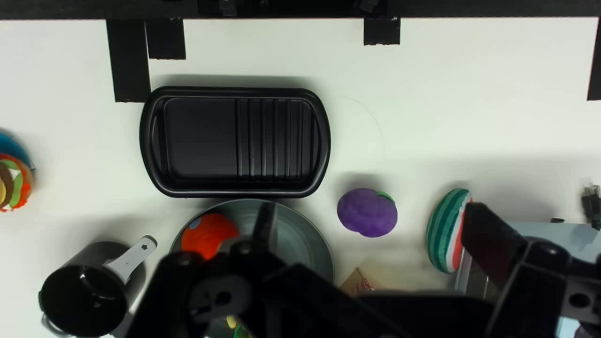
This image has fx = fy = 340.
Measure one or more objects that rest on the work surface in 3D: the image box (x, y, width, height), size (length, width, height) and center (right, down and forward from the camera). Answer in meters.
purple plush toy: [337, 188, 61, 50], [0.076, 0.061, 0.062], [0.092, 0.056, 0.497] m
black rectangular tray: [140, 87, 191, 111], [0.252, 0.150, 0.026], [-0.089, -0.037, 0.486] m

